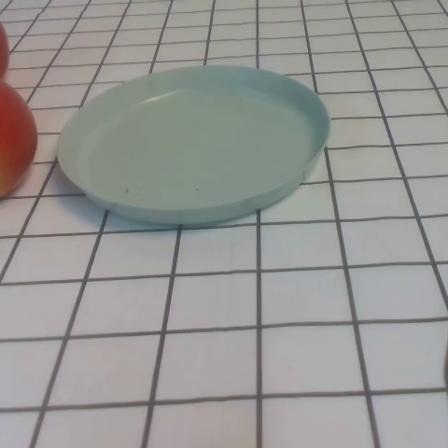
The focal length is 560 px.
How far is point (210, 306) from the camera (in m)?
0.31
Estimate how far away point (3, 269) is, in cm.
33.9
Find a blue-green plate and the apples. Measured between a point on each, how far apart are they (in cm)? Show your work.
Blue-green plate: at (192, 140), depth ≈ 43.1 cm
Apples: at (1, 131), depth ≈ 35.2 cm
Difference across the image ≈ 10.6 cm
Depth difference = 43.1 - 35.2 = 7.9 cm
Straight-line distance = √(difference across the image² + depth difference²) = √(10.6² + 7.9²) = 13.2 cm
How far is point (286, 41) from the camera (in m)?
0.56
